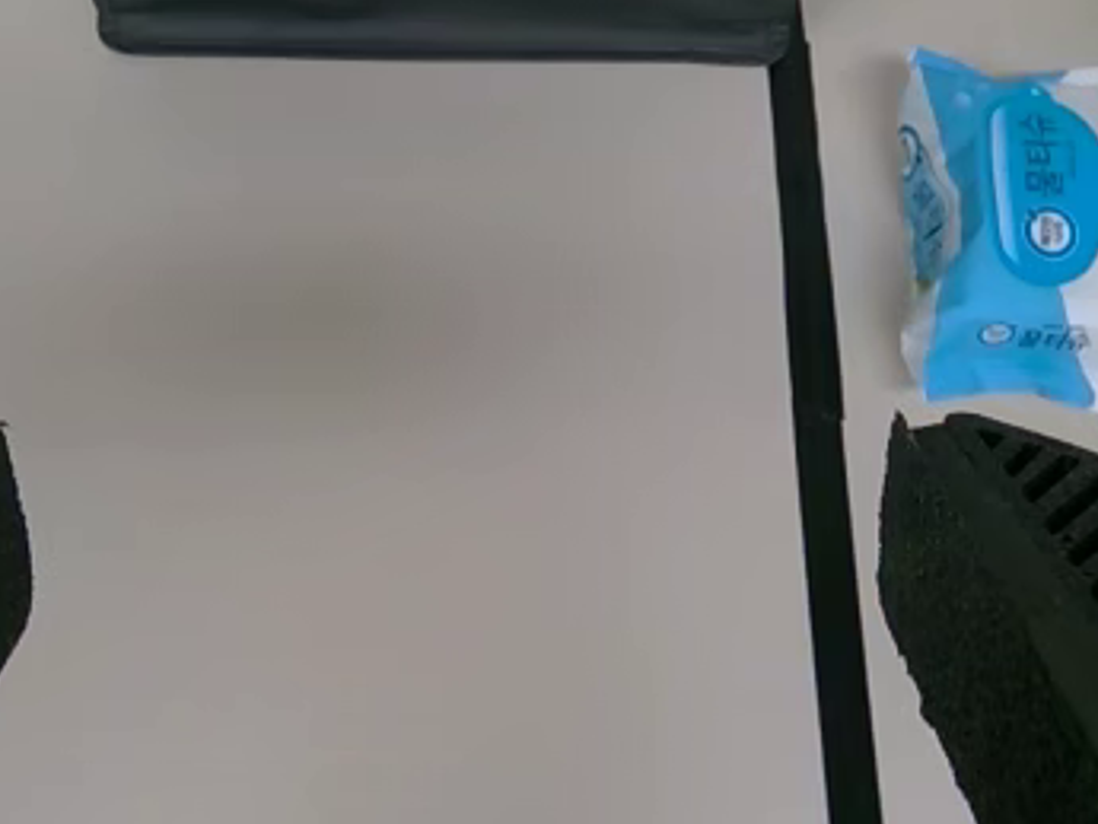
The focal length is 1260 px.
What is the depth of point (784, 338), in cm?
48.7
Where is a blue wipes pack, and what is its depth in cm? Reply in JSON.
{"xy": [1032, 303], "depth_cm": 43.9}
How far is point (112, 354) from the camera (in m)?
0.479
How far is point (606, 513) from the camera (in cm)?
45.6
